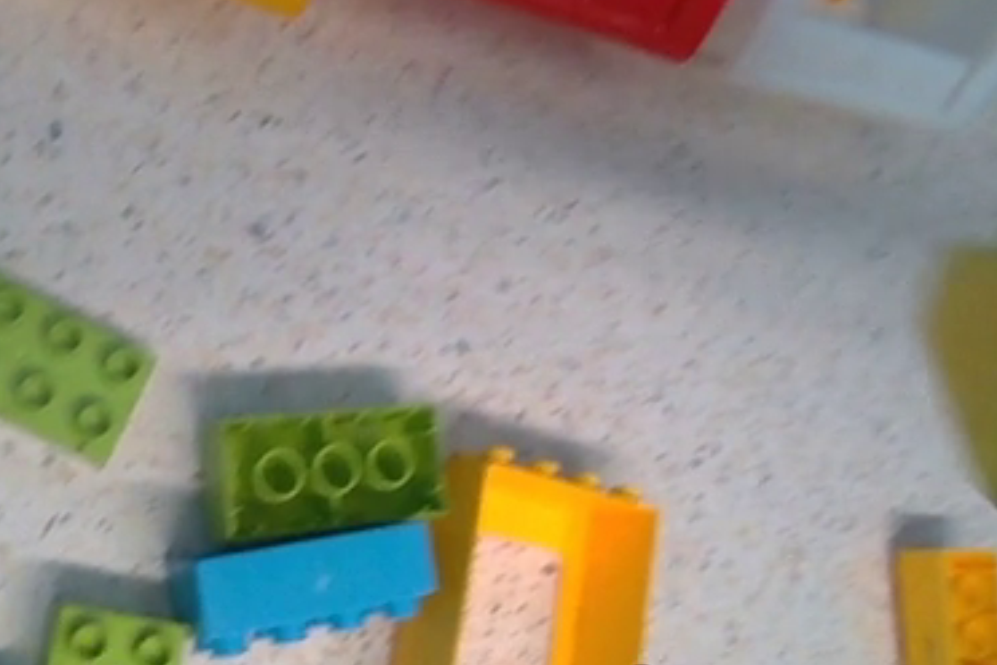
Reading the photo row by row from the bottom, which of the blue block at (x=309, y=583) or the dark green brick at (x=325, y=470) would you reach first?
the blue block
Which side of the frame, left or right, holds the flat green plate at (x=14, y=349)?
left
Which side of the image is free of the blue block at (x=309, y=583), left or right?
right
